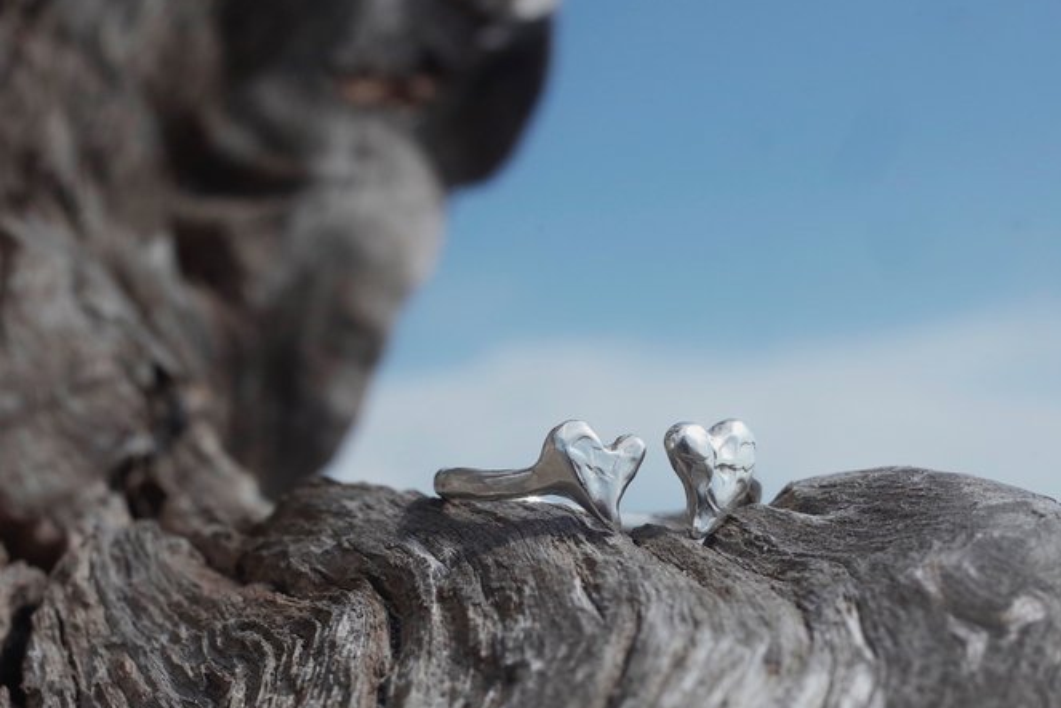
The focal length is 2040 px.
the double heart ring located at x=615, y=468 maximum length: 2.1 centimetres
